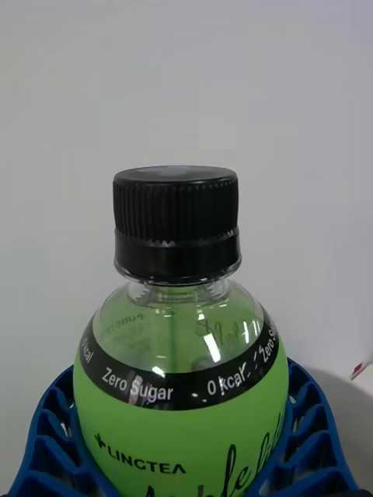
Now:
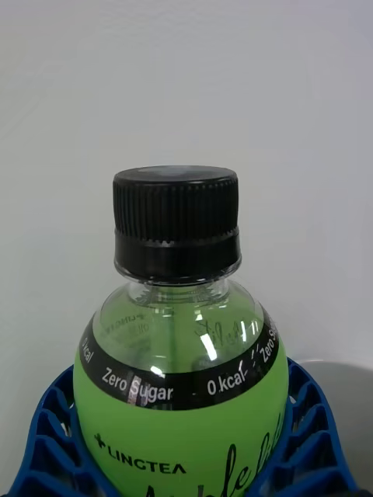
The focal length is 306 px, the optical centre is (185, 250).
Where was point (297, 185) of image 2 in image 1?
[272, 212]
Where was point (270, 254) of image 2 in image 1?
[247, 269]
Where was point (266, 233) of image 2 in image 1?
[244, 252]
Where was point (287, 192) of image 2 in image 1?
[263, 217]
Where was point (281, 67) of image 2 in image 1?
[263, 112]
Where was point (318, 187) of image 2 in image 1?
[291, 213]
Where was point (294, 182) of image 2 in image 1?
[271, 208]
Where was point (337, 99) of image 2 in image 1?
[311, 139]
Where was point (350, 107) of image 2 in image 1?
[322, 145]
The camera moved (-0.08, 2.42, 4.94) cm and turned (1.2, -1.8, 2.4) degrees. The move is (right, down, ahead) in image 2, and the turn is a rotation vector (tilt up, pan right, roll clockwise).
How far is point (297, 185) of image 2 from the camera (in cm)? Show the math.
Match in image 1: (272, 212)
Lens distortion: small
Corrected for the turn = (272, 212) rotated by (-1.2, 1.8, -2.4) degrees = (281, 214)
Parallax in y = 214 − 185 = 29 px
Pixels from centre = 214 − 250 = -36 px
Depth = (focal length × move down − pixels from centre × move ahead) / parallax = (306 × 2.42 − (-36) × 4.94) / 29 = (740.52 − (-177.84)) / 29 = 918.36 / 29 = 31.7 cm
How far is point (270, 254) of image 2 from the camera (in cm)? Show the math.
Match in image 1: (247, 269)
Lens distortion: small
Corrected for the turn = (247, 269) rotated by (-1.2, 1.8, -2.4) degrees = (258, 273)
Parallax in y = 273 − 254 = 19 px
Pixels from centre = 273 − 250 = 23 px
Depth = (focal length × move down − pixels from centre × move ahead) / parallax = (306 × 2.42 − 23 × 4.94) / 19 = (740.52 − 113.62) / 19 = 626.9 / 19 = 33.0 cm
